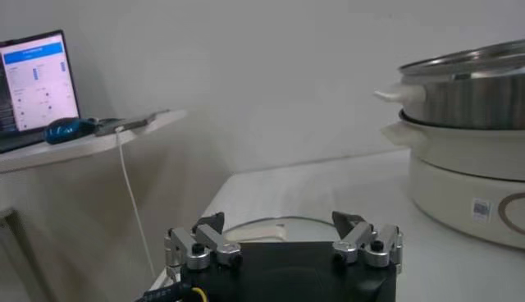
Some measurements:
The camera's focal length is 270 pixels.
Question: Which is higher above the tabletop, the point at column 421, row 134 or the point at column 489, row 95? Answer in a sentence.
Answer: The one that's higher is the point at column 489, row 95.

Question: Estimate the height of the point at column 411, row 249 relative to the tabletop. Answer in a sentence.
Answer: Measured up from the tabletop, the point at column 411, row 249 is at 0.000 m.

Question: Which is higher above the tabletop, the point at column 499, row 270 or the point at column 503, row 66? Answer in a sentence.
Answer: Of the point at column 499, row 270 and the point at column 503, row 66, the point at column 503, row 66 is higher.

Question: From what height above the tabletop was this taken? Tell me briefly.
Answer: The camera is 0.243 m above the tabletop.

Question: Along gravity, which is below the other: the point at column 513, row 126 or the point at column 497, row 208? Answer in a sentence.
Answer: Of the point at column 513, row 126 and the point at column 497, row 208, the point at column 497, row 208 is lower.

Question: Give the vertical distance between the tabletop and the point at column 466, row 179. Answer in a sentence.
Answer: Measured up from the tabletop, the point at column 466, row 179 is at 0.087 m.

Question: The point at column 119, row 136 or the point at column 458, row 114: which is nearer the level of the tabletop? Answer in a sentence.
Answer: The one that's lower is the point at column 458, row 114.

